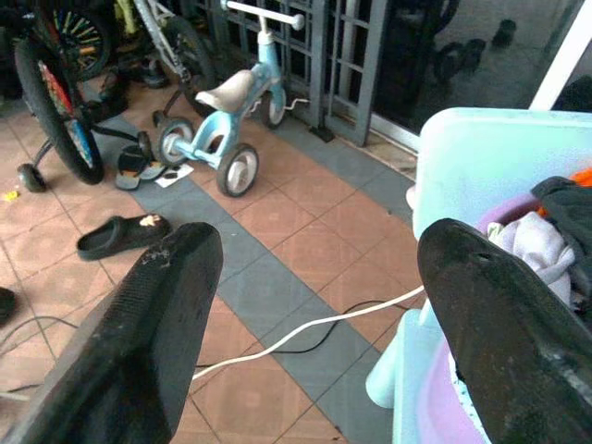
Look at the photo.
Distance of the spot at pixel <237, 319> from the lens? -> About 92.5 centimeters
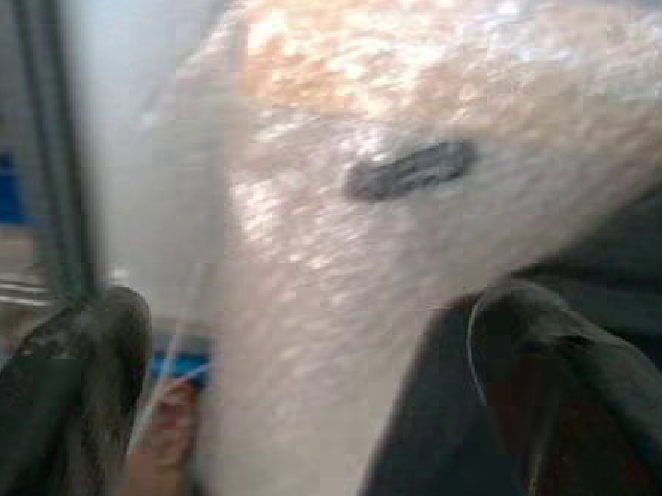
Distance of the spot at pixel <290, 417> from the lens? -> About 32.8 centimeters
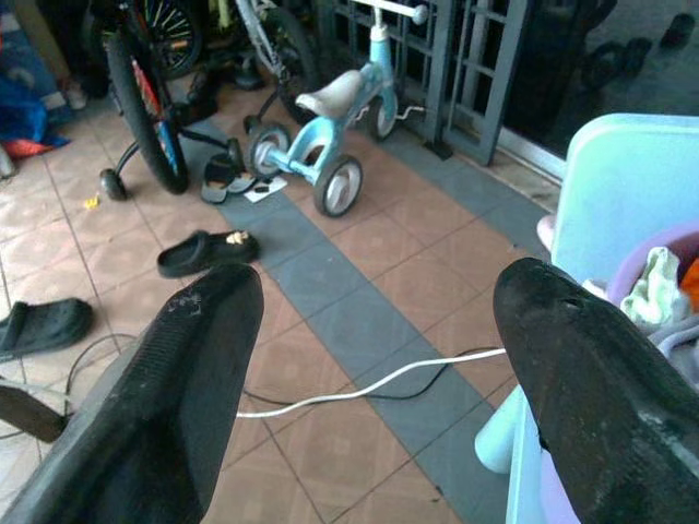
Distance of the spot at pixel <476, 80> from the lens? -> About 121.8 centimeters
